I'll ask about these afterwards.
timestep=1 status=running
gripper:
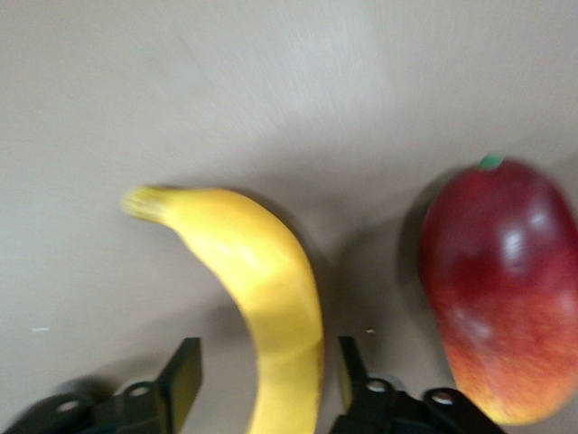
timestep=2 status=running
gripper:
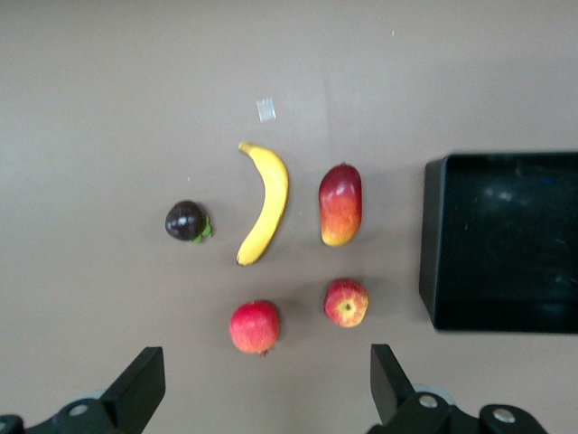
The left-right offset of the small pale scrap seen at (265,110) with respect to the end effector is 1.2 inches left.
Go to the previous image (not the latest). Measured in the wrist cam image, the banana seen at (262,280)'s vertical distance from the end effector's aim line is 1.4 inches up.
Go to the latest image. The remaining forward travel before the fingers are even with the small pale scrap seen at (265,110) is 15.2 inches.
